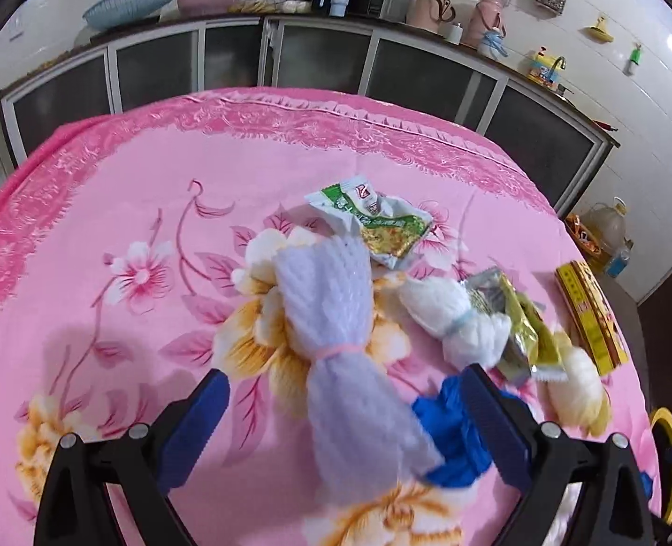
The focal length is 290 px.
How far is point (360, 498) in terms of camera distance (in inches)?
3.80

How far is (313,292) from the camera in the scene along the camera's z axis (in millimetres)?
158

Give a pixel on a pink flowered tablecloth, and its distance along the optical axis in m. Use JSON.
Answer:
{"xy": [110, 214], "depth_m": 0.200}

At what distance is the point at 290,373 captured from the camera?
15.3 cm

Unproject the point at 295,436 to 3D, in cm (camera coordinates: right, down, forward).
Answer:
(-2.1, 8.3, 12.9)

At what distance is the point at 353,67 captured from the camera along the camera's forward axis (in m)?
1.12

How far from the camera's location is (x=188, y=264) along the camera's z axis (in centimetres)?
18.7

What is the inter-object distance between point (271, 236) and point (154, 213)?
111 millimetres

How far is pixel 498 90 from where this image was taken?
0.84 meters

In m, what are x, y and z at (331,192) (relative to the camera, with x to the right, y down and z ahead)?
(-0.004, -0.062, 0.217)

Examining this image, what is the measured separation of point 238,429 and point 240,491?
3.4 centimetres

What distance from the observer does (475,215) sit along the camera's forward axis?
0.29 m

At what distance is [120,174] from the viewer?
9.18 inches

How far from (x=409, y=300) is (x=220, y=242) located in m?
0.14

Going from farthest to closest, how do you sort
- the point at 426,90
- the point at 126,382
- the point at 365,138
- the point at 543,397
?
the point at 426,90, the point at 365,138, the point at 543,397, the point at 126,382

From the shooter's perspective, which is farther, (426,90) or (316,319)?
(426,90)

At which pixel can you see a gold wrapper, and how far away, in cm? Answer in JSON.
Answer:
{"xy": [523, 332], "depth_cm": 16.7}

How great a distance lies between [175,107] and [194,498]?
48.6cm

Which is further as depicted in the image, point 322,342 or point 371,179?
point 371,179

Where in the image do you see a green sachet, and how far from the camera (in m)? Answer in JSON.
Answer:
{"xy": [373, 219], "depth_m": 0.209}
